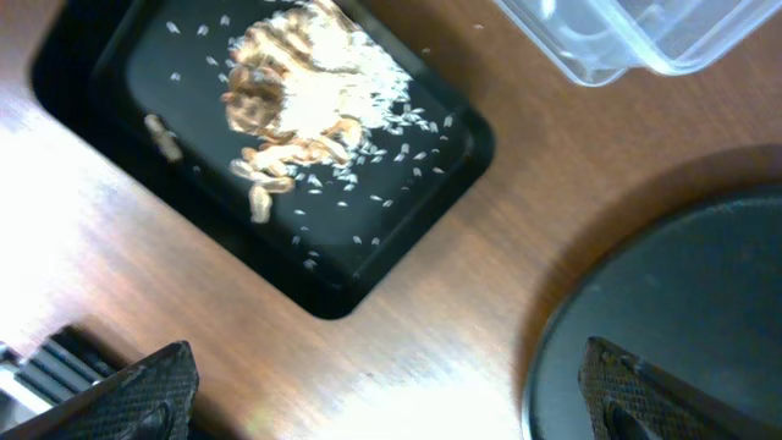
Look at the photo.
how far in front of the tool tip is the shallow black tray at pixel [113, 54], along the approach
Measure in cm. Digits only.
24.0
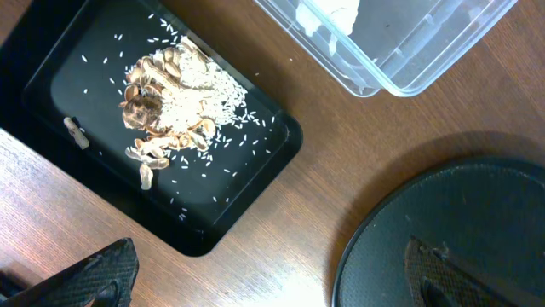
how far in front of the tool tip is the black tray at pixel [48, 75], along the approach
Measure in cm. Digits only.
22.4
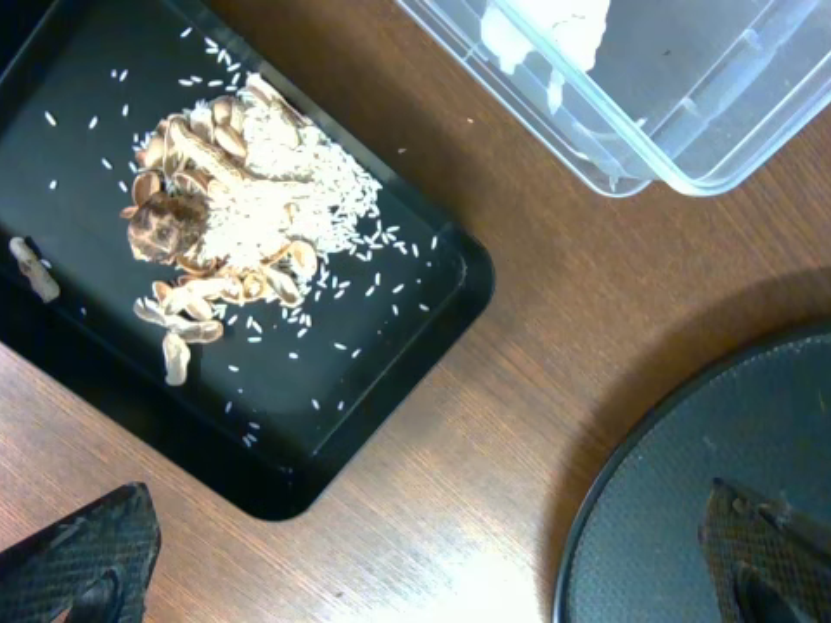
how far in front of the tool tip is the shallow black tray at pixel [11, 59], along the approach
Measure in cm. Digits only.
23.7
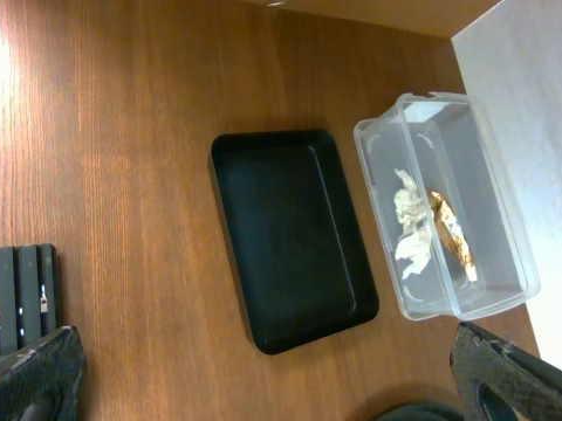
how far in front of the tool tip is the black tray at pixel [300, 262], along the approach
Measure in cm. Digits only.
36.7
